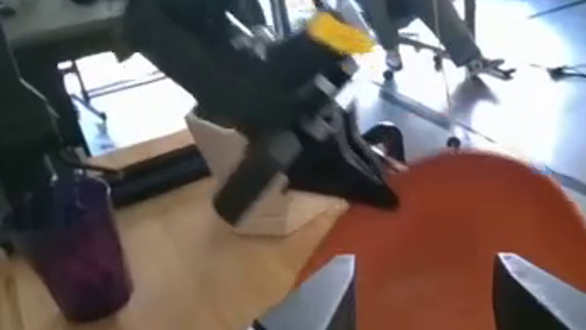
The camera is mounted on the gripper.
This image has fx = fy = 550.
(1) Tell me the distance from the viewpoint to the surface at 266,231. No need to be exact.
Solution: about 0.62 meters
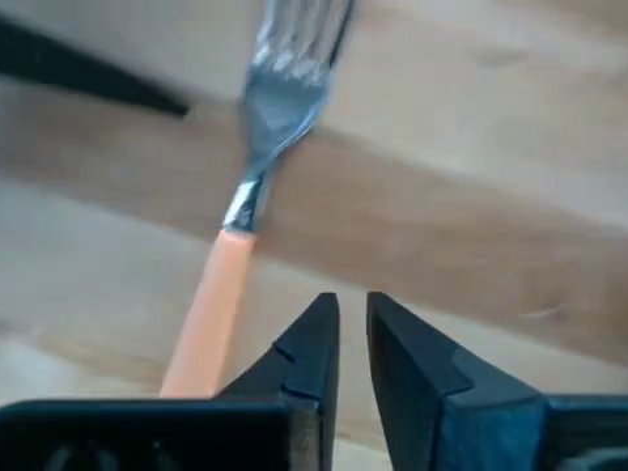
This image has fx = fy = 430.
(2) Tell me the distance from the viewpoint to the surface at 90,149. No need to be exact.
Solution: about 0.13 meters
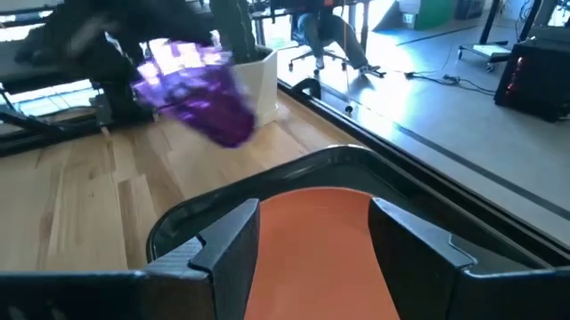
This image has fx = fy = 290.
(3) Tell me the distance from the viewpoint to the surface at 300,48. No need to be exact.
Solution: about 3.64 meters
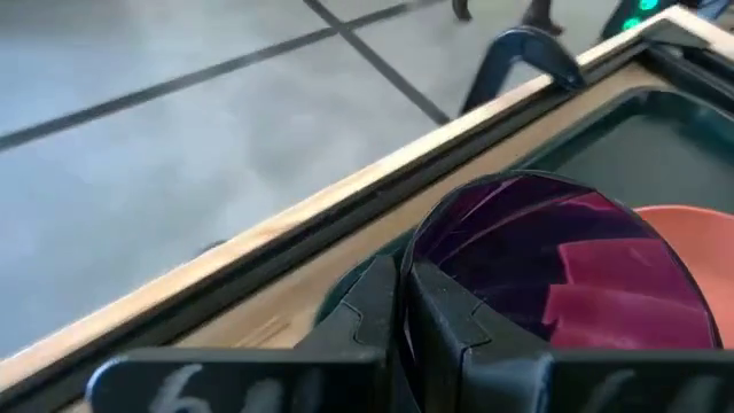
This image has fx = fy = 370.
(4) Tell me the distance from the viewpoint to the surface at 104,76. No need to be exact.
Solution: about 1.54 meters
